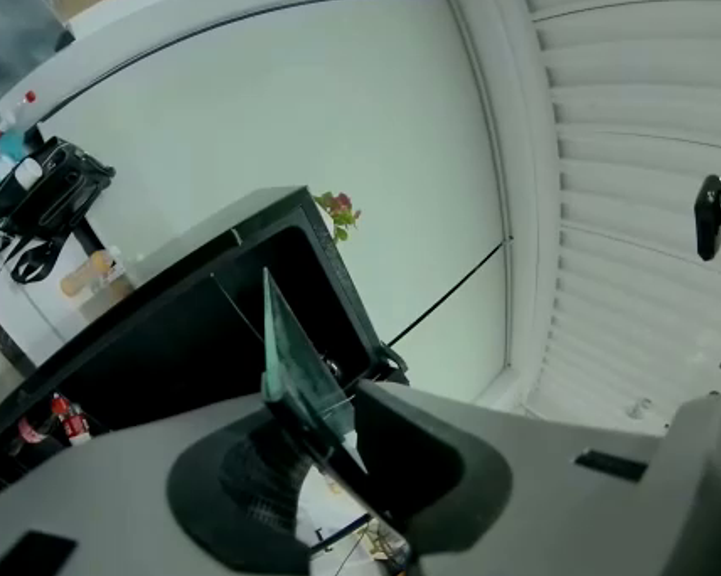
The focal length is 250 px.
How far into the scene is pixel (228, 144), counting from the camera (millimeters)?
~731 mm
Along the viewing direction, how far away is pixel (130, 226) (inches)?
~25 in
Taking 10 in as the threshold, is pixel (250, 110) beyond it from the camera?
yep
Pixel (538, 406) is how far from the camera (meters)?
~3.13 m
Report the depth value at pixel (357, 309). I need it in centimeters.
~42 cm
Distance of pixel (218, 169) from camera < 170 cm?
yep
